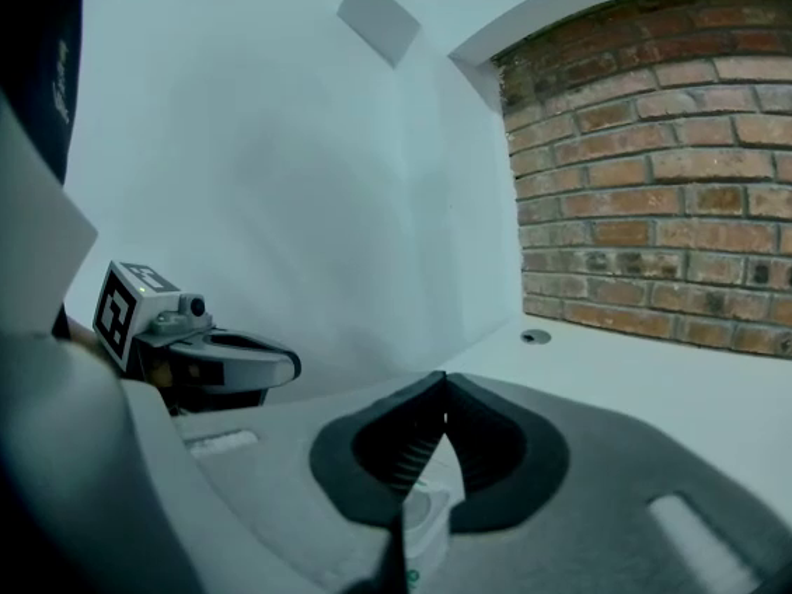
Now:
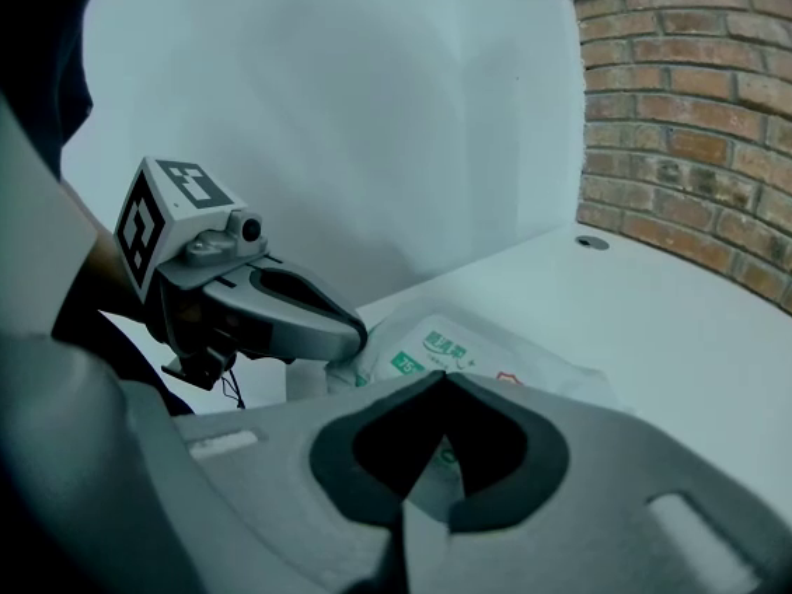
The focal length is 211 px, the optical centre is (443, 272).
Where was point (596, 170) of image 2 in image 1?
[533, 267]
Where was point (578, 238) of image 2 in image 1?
[523, 334]
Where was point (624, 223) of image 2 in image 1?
[565, 311]
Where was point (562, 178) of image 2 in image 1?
[503, 280]
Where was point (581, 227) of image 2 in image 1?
[527, 319]
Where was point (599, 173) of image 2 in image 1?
[536, 269]
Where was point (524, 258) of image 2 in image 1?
[471, 365]
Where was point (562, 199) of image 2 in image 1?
[506, 298]
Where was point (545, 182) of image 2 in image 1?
[487, 288]
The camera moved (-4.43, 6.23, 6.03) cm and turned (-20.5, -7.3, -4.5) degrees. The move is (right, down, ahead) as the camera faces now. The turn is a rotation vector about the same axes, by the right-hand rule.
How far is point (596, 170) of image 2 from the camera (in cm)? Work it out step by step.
In image 1: (533, 267)
Lens distortion: too large to triangulate
Depth ≈ 38.5 cm
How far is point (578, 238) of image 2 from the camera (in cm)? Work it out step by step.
In image 1: (523, 334)
Lens distortion: too large to triangulate
Depth ≈ 39.4 cm
